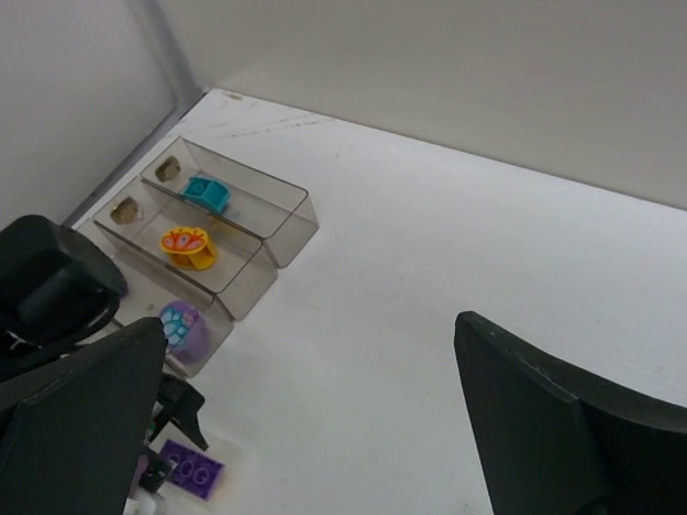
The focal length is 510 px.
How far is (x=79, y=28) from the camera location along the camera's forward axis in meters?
0.718

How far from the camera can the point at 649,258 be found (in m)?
0.506

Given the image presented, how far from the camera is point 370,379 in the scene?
48.7cm

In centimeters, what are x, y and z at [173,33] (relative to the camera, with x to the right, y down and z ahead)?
(-27.2, -35.8, 79.4)

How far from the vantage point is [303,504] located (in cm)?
43.2

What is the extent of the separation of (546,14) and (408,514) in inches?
17.83

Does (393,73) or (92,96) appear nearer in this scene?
(393,73)

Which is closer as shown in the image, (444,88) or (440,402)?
(440,402)

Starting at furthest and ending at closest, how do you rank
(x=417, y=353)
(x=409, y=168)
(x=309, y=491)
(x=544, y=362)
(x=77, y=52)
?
(x=77, y=52) > (x=409, y=168) > (x=417, y=353) > (x=309, y=491) > (x=544, y=362)

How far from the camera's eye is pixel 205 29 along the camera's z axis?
0.740 meters

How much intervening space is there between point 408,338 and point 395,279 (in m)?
0.072

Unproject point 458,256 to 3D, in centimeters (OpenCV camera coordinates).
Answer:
(12.3, -0.1, 54.9)

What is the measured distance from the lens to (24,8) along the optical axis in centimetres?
64.4

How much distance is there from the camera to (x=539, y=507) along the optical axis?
0.092 m

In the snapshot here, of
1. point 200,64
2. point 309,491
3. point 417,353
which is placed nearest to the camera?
point 309,491

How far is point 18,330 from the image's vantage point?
0.275 m

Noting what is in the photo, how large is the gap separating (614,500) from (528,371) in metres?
0.032

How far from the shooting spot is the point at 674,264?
496mm

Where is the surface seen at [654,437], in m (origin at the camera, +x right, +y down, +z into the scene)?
(0.036, 0.021, 0.060)

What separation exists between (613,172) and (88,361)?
22.37 inches

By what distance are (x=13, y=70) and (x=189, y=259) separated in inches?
14.62

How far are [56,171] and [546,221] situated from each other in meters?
0.701

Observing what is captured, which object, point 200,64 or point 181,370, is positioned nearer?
point 181,370
